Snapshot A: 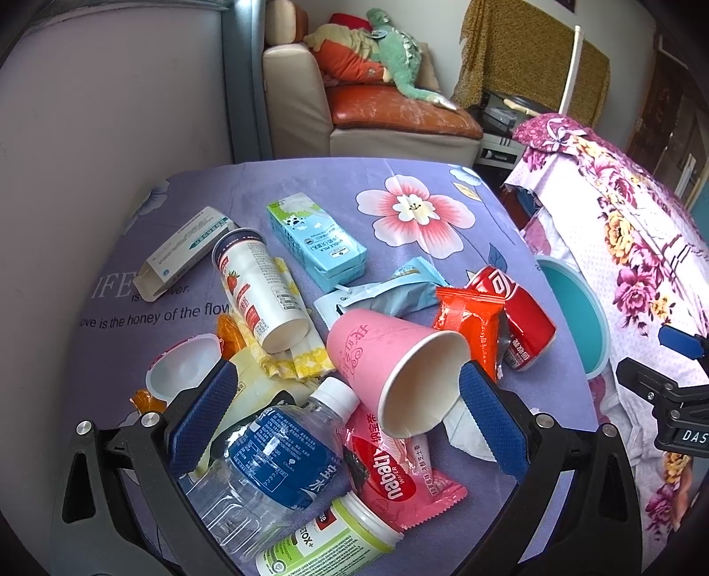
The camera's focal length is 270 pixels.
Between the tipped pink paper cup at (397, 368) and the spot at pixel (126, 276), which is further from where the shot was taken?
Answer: the spot at pixel (126, 276)
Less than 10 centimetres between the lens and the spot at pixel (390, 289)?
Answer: nope
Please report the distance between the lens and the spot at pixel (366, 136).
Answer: 90.7 centimetres
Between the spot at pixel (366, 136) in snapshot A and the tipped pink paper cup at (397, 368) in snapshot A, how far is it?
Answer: 98.9 centimetres
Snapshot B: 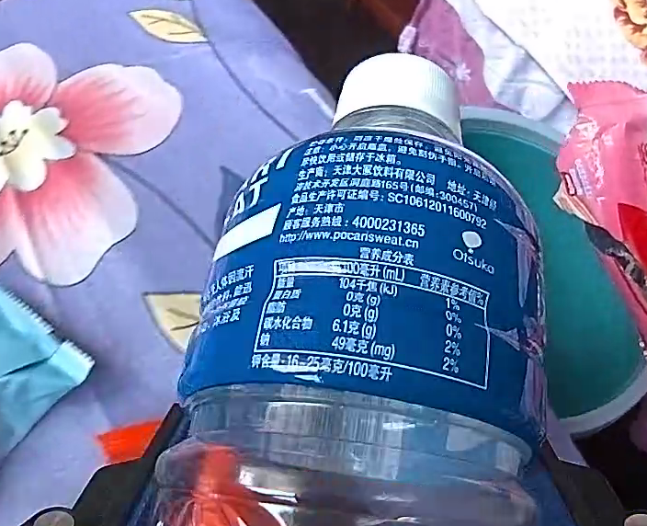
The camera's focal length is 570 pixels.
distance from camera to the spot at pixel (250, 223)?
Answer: 10.4 centimetres
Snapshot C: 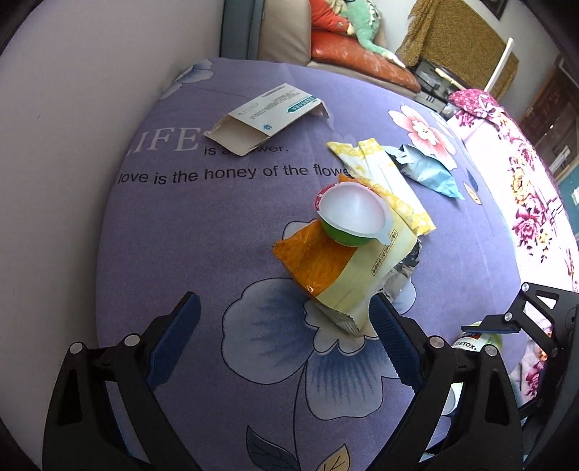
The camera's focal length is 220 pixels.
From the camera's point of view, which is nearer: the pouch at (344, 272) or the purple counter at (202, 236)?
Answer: the pouch
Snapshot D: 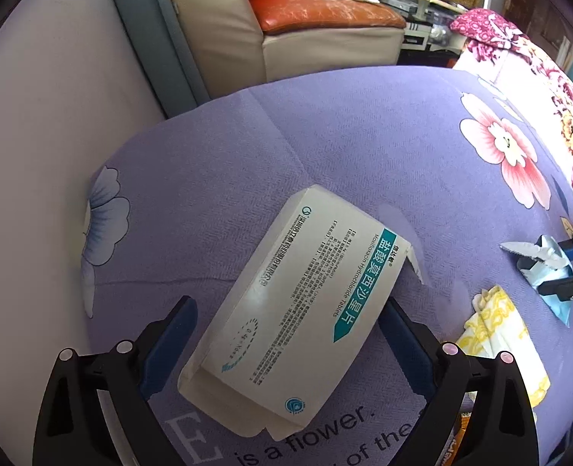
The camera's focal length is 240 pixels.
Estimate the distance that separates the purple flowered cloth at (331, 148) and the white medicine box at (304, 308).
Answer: 11.5 centimetres
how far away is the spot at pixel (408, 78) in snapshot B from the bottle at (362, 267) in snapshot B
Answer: 5.9 centimetres
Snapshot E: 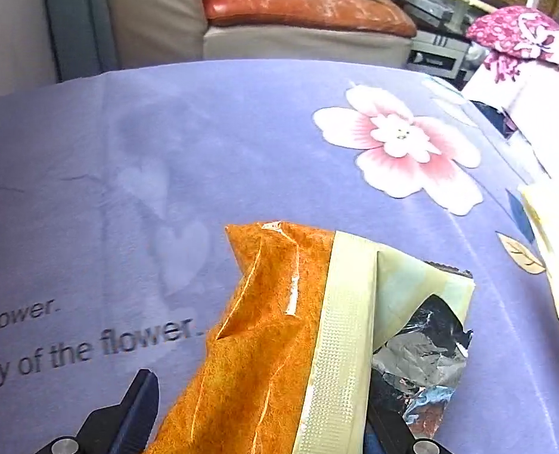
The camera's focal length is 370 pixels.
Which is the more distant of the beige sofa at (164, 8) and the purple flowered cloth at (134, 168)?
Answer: the beige sofa
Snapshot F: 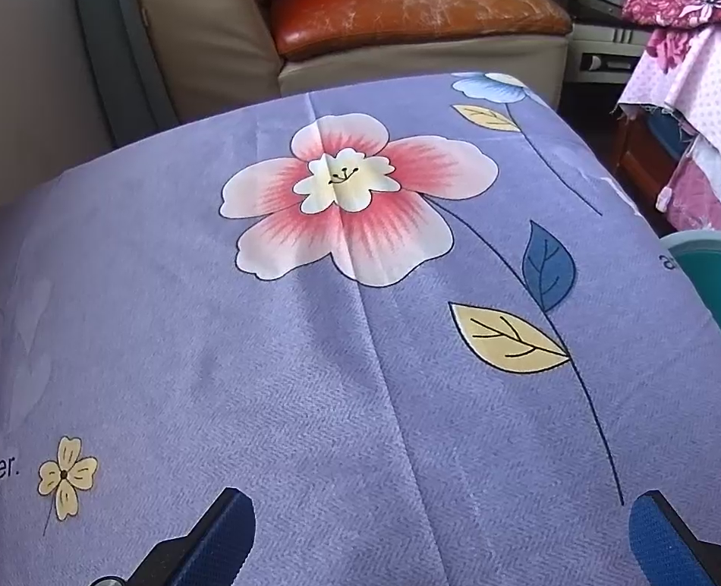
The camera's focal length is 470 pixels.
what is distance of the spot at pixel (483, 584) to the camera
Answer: 12.8 centimetres
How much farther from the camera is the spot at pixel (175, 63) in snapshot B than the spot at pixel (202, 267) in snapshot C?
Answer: 14.3 centimetres
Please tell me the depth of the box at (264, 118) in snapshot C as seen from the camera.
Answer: 20.9 centimetres
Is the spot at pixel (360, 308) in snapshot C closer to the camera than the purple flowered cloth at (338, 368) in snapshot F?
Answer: yep
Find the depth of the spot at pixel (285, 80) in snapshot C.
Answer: 30.0 centimetres
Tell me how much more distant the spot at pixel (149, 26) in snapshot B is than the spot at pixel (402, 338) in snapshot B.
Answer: 23.0 centimetres
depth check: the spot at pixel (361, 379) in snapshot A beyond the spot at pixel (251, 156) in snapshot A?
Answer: nope
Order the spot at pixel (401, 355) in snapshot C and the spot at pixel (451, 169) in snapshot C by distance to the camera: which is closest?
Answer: the spot at pixel (401, 355) in snapshot C
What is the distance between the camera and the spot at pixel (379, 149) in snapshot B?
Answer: 10.1 centimetres
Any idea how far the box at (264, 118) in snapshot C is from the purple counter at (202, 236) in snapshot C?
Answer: 13.7 centimetres
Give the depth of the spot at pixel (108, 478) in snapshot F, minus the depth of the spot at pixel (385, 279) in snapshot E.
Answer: 5.6 centimetres
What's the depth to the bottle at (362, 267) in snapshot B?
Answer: 8.9 centimetres
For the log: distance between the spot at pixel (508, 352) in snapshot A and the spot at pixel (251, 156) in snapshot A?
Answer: 102.7 centimetres
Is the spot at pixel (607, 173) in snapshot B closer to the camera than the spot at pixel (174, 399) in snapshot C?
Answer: nope
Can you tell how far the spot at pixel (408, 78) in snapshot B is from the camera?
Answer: 12.7 centimetres
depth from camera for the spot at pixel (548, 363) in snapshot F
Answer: 17.9 centimetres
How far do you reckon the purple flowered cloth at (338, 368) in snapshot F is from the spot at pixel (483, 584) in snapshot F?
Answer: 10.2 centimetres
